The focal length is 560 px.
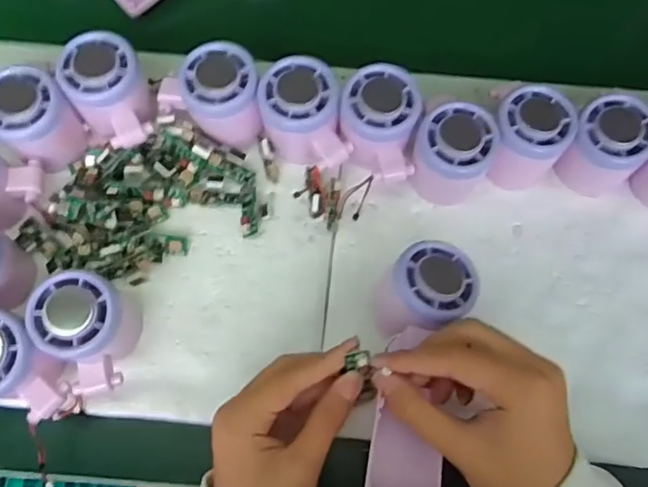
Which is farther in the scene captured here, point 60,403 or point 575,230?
point 575,230

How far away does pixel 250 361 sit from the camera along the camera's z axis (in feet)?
1.260

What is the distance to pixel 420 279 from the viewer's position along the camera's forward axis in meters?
0.347

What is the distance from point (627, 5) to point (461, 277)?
45.1cm

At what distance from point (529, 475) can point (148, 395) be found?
9.90 inches

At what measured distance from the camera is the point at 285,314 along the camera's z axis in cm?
40.3

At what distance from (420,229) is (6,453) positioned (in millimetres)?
341

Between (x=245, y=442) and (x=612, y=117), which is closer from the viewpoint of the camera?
(x=245, y=442)

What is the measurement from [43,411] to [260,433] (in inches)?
5.76

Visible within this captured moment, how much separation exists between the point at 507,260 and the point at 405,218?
8.3cm

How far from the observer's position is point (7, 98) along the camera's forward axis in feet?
1.325

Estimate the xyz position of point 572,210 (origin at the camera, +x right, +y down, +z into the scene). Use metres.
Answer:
(0.190, -0.024, 0.427)

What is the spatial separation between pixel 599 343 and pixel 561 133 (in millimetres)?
151

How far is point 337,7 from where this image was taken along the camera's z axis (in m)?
0.863

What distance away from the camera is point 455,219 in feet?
1.412

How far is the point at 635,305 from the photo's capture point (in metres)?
0.395

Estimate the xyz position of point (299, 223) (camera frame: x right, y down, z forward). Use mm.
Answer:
(-18, -13, 427)

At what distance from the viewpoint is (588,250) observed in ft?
1.358

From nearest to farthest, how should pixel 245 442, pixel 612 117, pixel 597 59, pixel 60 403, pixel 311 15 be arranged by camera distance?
pixel 245 442 → pixel 60 403 → pixel 612 117 → pixel 597 59 → pixel 311 15

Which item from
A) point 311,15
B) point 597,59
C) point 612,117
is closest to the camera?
point 612,117

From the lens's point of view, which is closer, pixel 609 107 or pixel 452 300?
pixel 452 300

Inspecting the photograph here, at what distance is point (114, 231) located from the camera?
0.414 meters

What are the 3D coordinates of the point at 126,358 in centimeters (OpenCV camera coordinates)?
(-13.8, 8.2, 39.0)
